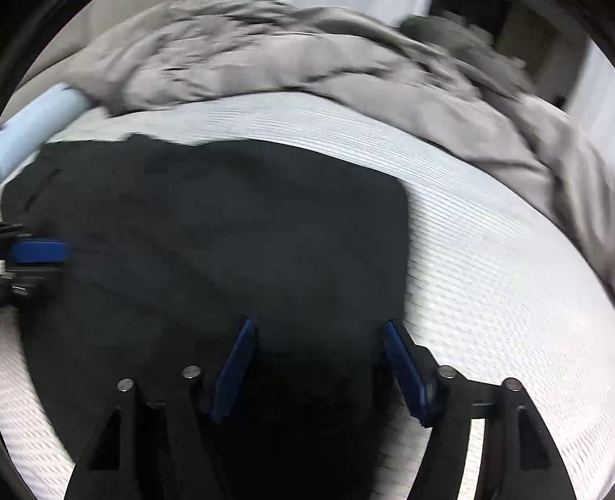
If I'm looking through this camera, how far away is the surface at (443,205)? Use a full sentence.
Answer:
Relative to the camera, the surface at (443,205) sits at a depth of 22.8 centimeters.
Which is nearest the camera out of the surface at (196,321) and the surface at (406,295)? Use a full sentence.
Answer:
Weighing the surface at (196,321) against the surface at (406,295) for camera distance, the nearer is the surface at (196,321).
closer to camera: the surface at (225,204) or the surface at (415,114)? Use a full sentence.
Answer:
The nearer to the camera, of the surface at (225,204) and the surface at (415,114), is the surface at (225,204).
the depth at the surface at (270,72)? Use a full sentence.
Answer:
The depth of the surface at (270,72) is 37.0 centimeters.
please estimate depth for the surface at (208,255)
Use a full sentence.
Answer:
Seen from the camera, the surface at (208,255) lies at a depth of 15.5 centimeters.
